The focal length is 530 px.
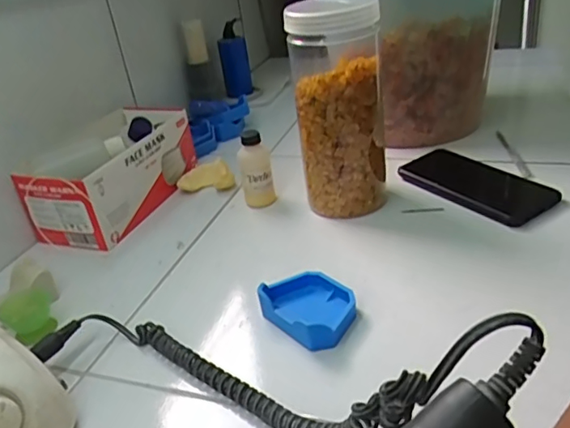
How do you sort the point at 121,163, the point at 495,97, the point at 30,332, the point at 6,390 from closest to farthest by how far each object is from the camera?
the point at 6,390 → the point at 30,332 → the point at 121,163 → the point at 495,97

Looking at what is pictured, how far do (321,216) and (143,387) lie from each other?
0.857 feet

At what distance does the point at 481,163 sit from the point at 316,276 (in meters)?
0.279

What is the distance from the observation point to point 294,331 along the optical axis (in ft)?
1.349

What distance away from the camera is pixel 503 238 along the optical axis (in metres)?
0.499

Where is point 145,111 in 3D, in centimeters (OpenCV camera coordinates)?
(-18.7, -13.7, 71.0)

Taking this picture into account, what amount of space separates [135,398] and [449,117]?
52.7cm

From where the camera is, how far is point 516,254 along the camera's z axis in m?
0.493

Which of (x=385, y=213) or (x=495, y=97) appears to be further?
(x=495, y=97)

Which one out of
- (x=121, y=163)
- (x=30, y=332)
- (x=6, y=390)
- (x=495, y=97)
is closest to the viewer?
(x=6, y=390)

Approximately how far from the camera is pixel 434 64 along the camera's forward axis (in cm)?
66.0

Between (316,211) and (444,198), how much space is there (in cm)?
13.7

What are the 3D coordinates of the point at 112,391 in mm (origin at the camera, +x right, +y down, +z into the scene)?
(-131, 134, 404)

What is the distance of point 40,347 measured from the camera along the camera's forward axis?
0.411 meters

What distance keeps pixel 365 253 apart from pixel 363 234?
38 millimetres

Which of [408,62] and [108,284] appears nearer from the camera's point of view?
[108,284]

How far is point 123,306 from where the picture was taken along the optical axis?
1.646ft

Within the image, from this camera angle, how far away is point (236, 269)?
517mm

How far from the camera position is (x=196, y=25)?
2.737 ft

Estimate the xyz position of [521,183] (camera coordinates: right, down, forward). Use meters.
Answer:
(0.260, -0.033, 0.580)

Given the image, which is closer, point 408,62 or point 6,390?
point 6,390

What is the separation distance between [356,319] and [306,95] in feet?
0.718

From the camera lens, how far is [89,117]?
29.77 inches
